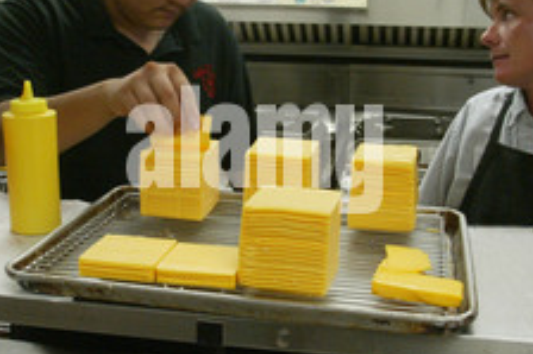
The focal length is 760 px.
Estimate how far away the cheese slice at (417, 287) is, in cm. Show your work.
Edge pixels: (371, 282), (464, 295)
Physical size ≈ 12.7 cm
Size in the image = √((464 - 371)² + (295 - 282)²) = 94 px
Distance from the camera = focal length × physical size / size in the image = 760 × 12.7 / 94 = 102.7 cm
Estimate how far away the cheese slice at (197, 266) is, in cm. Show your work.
Edge pixels: (158, 263), (237, 268)
Physical size ≈ 11.2 cm
Size in the image = √((237 - 158)² + (268 - 263)²) = 79 px
Distance from the camera = focal length × physical size / size in the image = 760 × 11.2 / 79 = 107.7 cm
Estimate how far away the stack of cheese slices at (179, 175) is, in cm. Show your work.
Edge pixels: (202, 116), (202, 220)
Physical size ≈ 18.3 cm
Size in the image = 220 - 116 = 104 px
Distance from the camera = focal length × physical size / size in the image = 760 × 18.3 / 104 = 133.7 cm
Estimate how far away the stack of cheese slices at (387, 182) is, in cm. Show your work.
Edge pixels: (383, 143), (383, 233)
Physical size ≈ 15.1 cm
Size in the image = 233 - 143 = 90 px
Distance from the camera = focal length × physical size / size in the image = 760 × 15.1 / 90 = 127.5 cm
